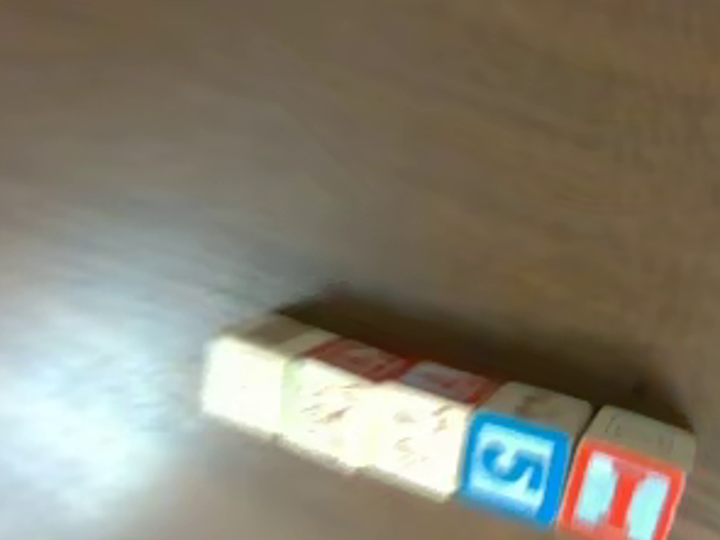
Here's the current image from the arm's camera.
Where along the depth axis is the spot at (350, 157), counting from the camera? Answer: 27.1 centimeters.
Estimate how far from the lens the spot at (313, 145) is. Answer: 27.7 centimeters.
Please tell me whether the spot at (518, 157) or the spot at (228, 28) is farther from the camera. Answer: The spot at (228, 28).
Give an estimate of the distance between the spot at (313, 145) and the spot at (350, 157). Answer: 1.5 centimeters.
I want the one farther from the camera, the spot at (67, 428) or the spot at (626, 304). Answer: The spot at (67, 428).
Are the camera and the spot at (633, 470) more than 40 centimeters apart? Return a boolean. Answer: False
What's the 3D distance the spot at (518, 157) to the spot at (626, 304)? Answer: 5.5 centimeters.
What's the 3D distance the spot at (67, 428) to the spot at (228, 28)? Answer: 18.9 centimeters.
